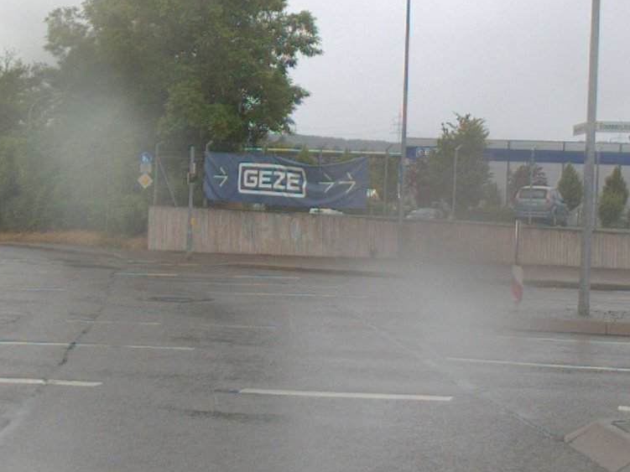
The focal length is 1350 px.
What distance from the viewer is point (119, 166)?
178ft

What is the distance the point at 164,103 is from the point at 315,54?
19.9 ft

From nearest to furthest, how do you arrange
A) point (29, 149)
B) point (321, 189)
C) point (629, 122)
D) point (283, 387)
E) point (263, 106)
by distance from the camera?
1. point (283, 387)
2. point (629, 122)
3. point (321, 189)
4. point (263, 106)
5. point (29, 149)

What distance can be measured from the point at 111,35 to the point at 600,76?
32937 mm

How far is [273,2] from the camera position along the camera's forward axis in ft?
174

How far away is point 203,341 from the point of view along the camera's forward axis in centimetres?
1600

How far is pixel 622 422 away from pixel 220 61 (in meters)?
39.7

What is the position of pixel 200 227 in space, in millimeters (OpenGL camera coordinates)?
(-3837, 279, -45121)

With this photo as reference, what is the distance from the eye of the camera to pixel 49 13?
58073 millimetres

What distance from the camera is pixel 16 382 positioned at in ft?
39.3

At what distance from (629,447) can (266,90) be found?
42064 millimetres

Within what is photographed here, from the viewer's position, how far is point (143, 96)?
5147 cm

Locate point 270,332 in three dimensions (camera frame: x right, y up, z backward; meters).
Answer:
(-0.57, -1.17, -17.32)

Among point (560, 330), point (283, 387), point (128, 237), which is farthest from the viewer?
point (128, 237)

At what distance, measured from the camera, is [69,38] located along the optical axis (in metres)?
57.7

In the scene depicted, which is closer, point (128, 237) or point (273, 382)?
point (273, 382)

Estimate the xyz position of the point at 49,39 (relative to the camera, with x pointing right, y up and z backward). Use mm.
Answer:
(-11364, 7989, -57584)

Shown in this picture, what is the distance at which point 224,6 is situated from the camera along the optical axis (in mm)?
47363

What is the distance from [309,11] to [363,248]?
526 inches

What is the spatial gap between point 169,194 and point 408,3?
1323cm

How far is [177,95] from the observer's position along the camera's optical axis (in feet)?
156

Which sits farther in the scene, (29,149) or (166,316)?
(29,149)

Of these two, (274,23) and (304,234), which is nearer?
(304,234)
